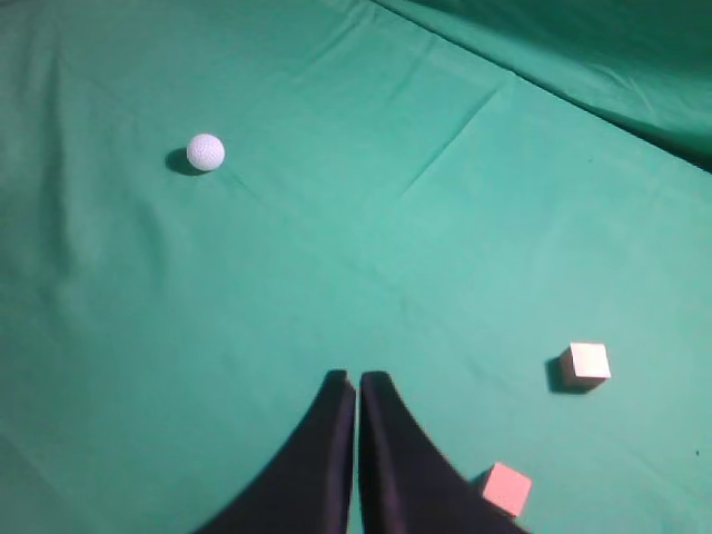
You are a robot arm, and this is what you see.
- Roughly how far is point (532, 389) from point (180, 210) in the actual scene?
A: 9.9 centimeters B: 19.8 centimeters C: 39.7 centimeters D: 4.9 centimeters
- C
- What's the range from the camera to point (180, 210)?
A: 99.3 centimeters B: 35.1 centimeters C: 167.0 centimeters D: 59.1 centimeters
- D
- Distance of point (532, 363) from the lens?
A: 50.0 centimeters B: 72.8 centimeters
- A
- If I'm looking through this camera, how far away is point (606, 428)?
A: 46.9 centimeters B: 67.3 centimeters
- A
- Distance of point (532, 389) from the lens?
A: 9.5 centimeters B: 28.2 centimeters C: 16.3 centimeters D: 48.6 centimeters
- D
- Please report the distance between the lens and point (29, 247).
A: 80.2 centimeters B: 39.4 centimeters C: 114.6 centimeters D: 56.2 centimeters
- D
